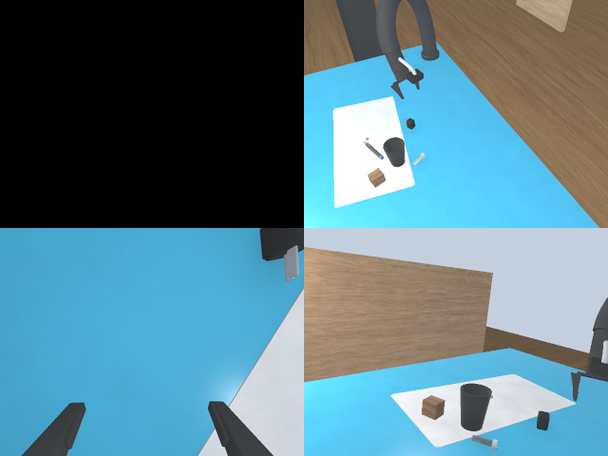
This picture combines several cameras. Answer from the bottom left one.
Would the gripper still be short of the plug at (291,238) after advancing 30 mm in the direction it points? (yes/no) Yes
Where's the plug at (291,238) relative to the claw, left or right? right
